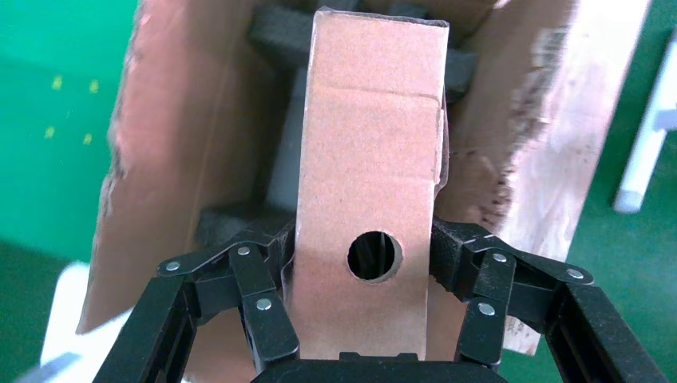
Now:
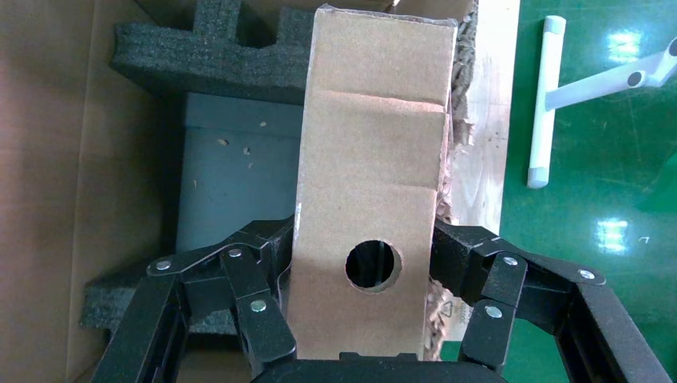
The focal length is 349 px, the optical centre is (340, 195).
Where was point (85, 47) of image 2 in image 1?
[234, 23]
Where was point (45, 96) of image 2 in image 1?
[204, 59]
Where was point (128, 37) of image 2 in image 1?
[264, 17]
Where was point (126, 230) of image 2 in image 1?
[233, 175]
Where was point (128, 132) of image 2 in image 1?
[248, 95]
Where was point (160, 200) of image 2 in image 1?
[260, 156]
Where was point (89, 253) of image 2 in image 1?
[208, 186]
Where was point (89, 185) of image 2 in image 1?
[217, 132]
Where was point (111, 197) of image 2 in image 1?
[228, 145]
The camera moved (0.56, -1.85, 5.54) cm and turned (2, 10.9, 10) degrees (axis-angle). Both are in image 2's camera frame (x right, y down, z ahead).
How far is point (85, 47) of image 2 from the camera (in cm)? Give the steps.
In image 1: (234, 23)
Lens distortion: small
With the camera's turn undone = (234, 23) rotated by (-2, -10.9, -10) degrees = (128, 52)
Parallax in x = 128 − 85 = 43 px
Pixels from centre = 128 − 340 = -212 px
Depth = (focal length × move right − pixels from centre × move ahead) ÷ parallax = (349 × 0.56 − (-212) × 5.54) ÷ 43 = (195.44 − (-1174.48)) ÷ 43 = 1369.92 ÷ 43 = 31.9 cm
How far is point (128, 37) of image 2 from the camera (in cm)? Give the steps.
In image 1: (264, 17)
Lens distortion: small
With the camera's turn undone = (264, 17) rotated by (-2, -10.9, -10) degrees = (162, 43)
Parallax in x = 162 − 128 = 34 px
Pixels from centre = 162 − 340 = -178 px
Depth = (focal length × move right − pixels from centre × move ahead) ÷ parallax = (349 × 0.56 − (-178) × 5.54) ÷ 34 = (195.44 − (-986.12)) ÷ 34 = 1181.56 ÷ 34 = 34.8 cm
